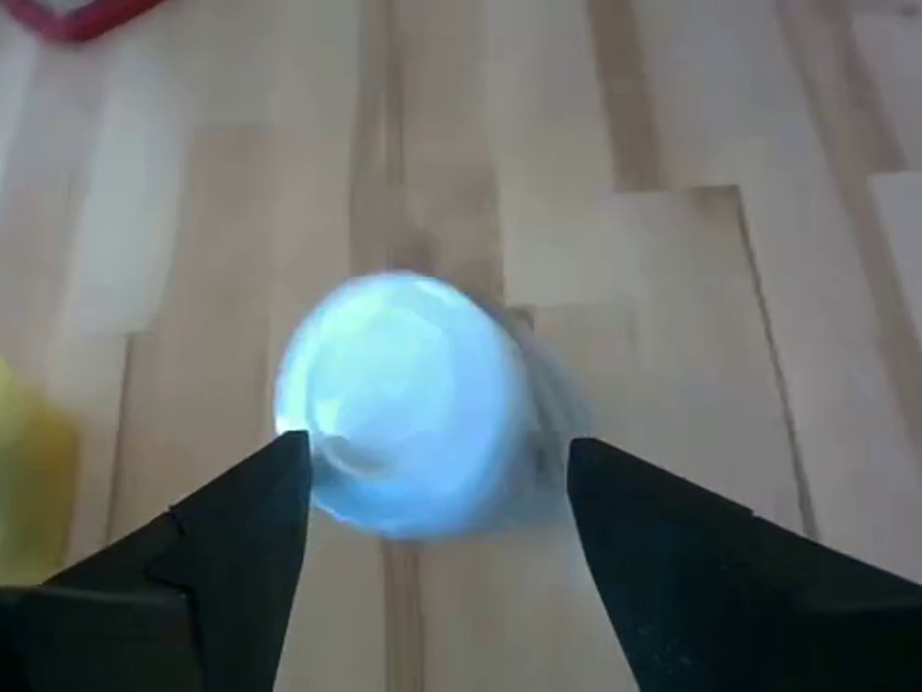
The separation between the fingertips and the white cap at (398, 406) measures 2.0cm.
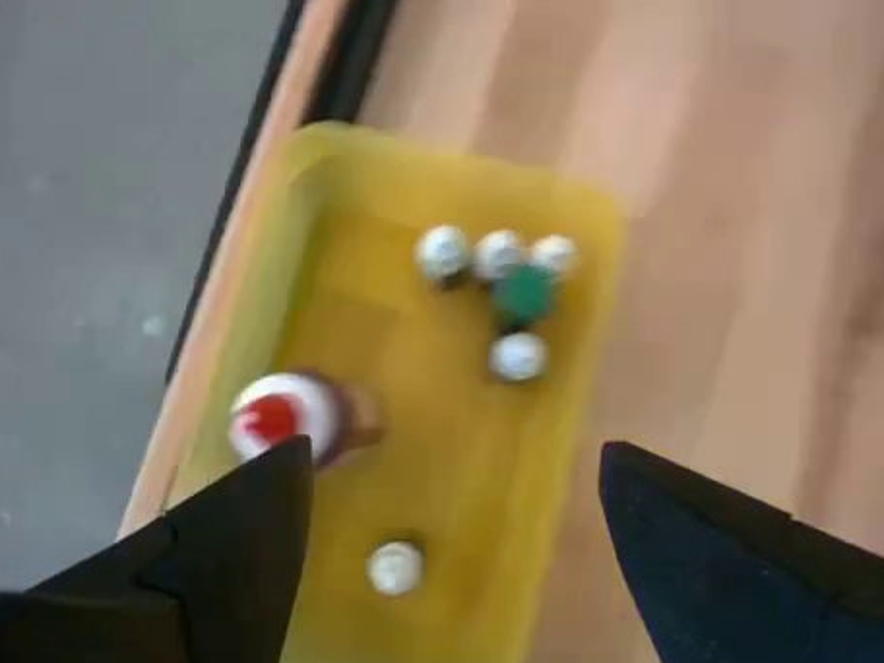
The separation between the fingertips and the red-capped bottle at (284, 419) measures 8.0cm.
